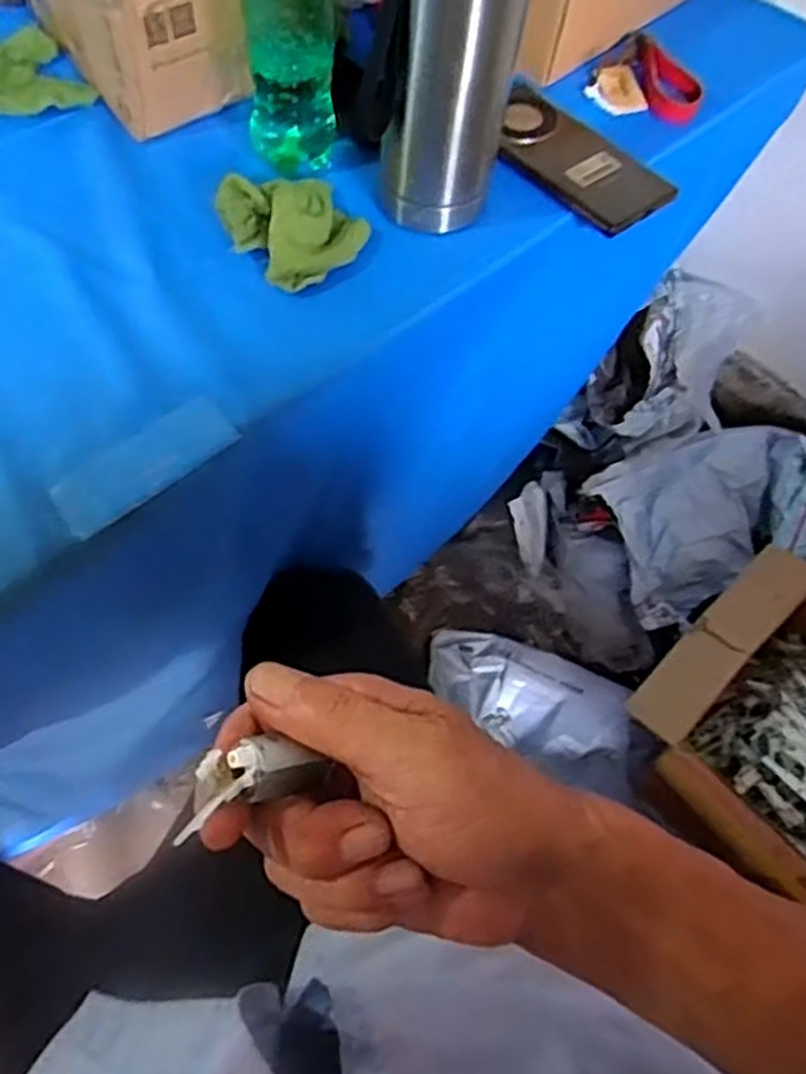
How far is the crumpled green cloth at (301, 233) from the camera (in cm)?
56.8
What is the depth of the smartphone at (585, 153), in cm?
61.5
